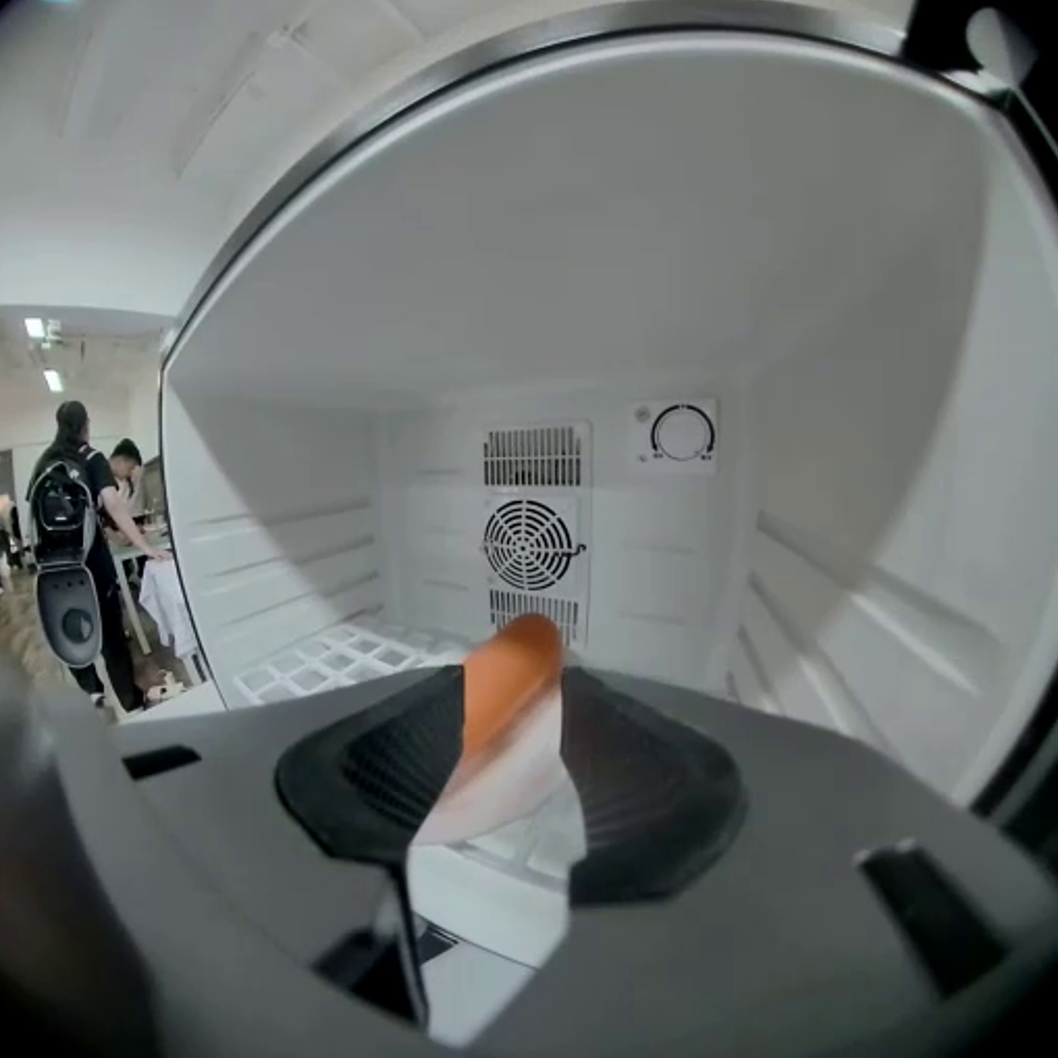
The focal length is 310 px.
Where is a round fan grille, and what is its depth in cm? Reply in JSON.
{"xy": [531, 549], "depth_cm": 26.3}
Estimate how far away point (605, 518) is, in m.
0.24
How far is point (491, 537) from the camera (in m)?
0.28
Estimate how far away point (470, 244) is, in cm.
7.9
